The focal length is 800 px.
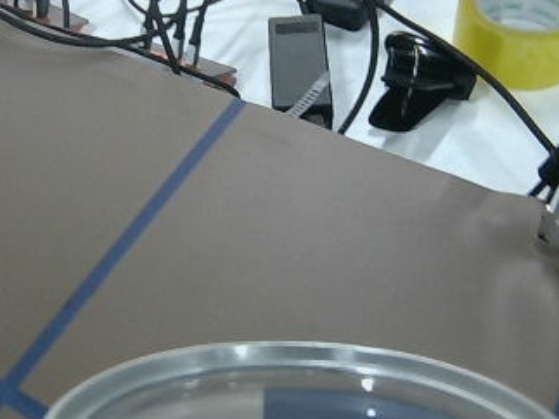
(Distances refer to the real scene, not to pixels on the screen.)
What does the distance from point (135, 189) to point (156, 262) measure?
0.06m

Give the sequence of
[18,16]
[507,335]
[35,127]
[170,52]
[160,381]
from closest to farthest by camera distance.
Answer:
1. [160,381]
2. [507,335]
3. [35,127]
4. [170,52]
5. [18,16]

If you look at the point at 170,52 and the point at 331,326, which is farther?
the point at 170,52

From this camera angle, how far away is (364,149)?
500 millimetres

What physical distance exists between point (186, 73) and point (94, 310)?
8.18 inches

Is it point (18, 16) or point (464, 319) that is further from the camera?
point (18, 16)

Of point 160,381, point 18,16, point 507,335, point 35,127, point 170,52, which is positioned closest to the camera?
point 160,381

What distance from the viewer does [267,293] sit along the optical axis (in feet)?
1.43

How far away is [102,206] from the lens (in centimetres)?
47.7

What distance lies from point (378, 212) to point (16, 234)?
21.2cm

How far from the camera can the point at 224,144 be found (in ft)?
1.67

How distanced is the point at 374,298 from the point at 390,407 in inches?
7.06

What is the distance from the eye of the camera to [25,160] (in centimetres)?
50.3

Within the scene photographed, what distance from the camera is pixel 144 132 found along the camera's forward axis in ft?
1.70

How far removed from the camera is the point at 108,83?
548 millimetres

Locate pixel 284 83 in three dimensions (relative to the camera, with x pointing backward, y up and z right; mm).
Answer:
(-604, 94, 4)

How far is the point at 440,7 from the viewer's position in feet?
2.25

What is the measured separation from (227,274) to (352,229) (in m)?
0.08

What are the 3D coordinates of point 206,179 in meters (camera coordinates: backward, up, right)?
(-0.488, 0.019, -0.044)

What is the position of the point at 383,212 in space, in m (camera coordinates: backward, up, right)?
(-0.469, -0.001, 0.059)

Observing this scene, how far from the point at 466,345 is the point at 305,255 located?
0.321 feet

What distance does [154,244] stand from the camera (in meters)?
0.46

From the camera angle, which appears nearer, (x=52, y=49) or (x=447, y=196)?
(x=447, y=196)
